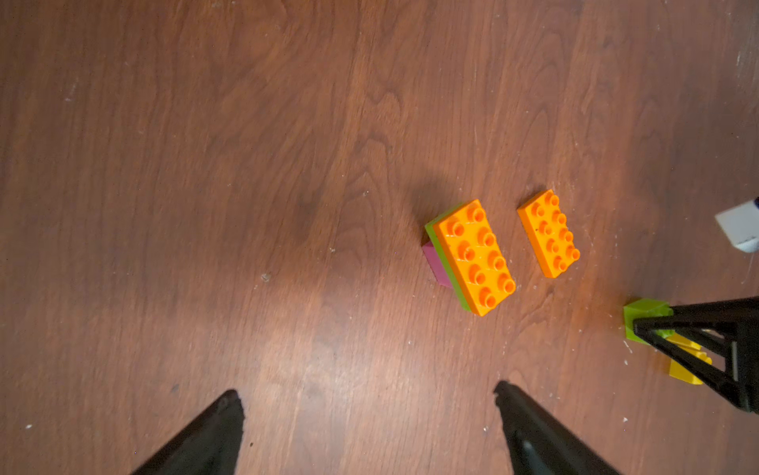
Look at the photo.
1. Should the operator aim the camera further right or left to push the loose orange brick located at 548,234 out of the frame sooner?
left
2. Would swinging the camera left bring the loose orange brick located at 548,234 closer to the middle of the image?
no
